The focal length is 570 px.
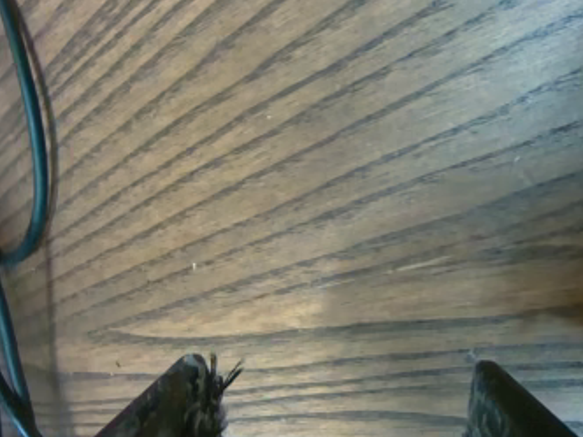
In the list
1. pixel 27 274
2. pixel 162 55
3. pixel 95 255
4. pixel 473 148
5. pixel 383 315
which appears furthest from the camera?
pixel 27 274

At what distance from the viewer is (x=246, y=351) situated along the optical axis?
0.156 metres

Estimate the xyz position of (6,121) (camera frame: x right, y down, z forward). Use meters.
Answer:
(-0.096, -0.033, 0.200)

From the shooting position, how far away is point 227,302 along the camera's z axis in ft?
0.513

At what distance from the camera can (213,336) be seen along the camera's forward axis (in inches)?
6.41

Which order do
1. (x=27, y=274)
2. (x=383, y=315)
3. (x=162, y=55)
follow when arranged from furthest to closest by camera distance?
(x=27, y=274)
(x=162, y=55)
(x=383, y=315)

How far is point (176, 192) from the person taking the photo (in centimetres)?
15.8

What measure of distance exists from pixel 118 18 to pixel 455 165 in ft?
0.333

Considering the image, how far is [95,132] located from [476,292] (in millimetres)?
119

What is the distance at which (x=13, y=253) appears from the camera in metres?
0.214

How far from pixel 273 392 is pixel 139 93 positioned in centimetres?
8.8

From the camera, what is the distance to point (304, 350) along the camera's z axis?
0.473ft

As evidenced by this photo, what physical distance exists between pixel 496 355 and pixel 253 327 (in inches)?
2.53

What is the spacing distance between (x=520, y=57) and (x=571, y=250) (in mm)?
36

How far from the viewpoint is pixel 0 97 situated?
199mm

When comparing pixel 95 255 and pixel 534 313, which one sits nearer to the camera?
pixel 534 313

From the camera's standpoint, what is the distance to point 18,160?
20.1 cm

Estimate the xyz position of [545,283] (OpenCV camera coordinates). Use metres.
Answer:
(0.048, 0.012, 0.104)

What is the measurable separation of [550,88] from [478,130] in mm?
15

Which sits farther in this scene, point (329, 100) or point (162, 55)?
point (162, 55)

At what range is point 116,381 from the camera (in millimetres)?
196

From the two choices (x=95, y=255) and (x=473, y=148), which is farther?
(x=95, y=255)

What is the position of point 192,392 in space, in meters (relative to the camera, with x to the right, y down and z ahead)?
(-0.013, 0.024, 0.082)
